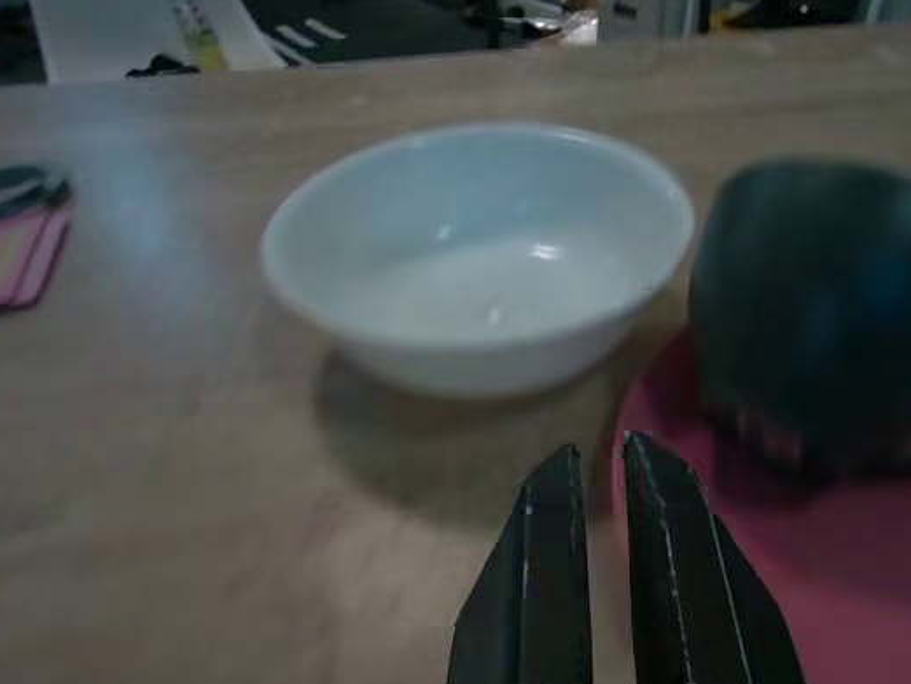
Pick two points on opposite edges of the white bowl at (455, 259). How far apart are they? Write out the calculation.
Physical span ≈ 13.8 cm
Edge pixels: (263, 259), (681, 259)
Apparent span = 681 - 263 = 418 px
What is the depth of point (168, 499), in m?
0.23
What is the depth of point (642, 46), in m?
0.55
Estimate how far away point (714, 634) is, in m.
0.07
